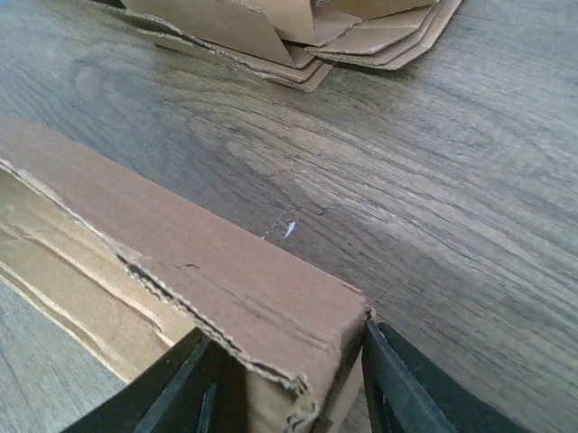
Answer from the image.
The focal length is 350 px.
If I'm looking through this camera, how far away is the surface at (265, 138)? Approximately 0.249 meters.
How much distance separates the camera from the surface at (405, 319)? 0.175 meters.
Estimate depth: the surface at (546, 379). I'd say 0.152 meters.
Does the surface at (62, 105) appear closer to the camera than the surface at (177, 370) in this picture? No
distance from camera to the surface at (494, 54)? About 0.243 meters.
please estimate depth for the surface at (142, 170) It's 0.259 meters away.
